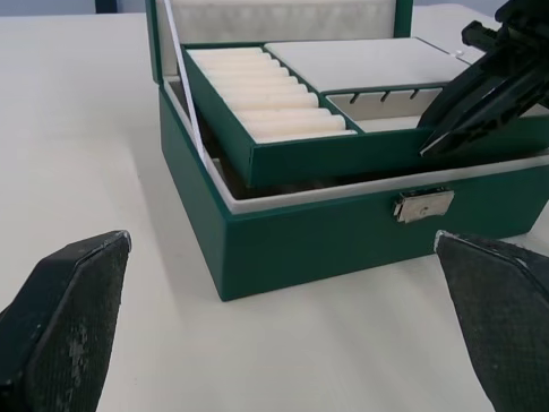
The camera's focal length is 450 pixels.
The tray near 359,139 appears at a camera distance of 228 millimeters.
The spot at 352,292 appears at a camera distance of 257 millimeters.
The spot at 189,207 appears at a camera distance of 283 millimeters.
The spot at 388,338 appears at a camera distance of 233 millimeters.
